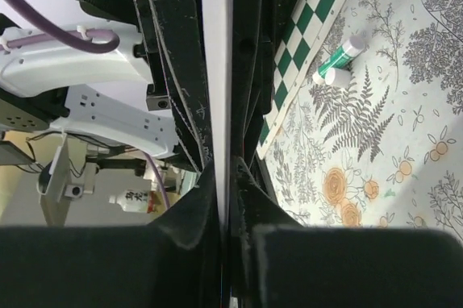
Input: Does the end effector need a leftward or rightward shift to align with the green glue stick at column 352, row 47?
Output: right
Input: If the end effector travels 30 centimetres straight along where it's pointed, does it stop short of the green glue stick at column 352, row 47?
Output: No.
